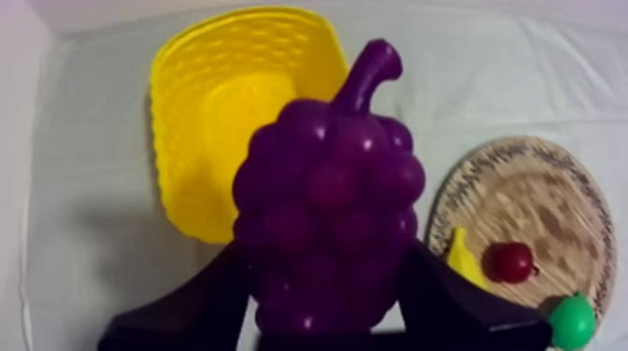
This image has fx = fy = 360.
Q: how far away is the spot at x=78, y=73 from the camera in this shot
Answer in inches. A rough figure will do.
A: approximately 17 in
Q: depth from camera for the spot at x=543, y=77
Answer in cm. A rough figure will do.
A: approximately 48 cm
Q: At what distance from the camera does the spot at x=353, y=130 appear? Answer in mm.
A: approximately 108 mm
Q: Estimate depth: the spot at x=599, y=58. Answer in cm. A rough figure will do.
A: approximately 50 cm
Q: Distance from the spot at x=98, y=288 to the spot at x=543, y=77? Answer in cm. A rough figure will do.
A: approximately 70 cm
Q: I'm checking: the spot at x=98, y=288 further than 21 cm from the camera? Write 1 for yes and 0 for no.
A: 1
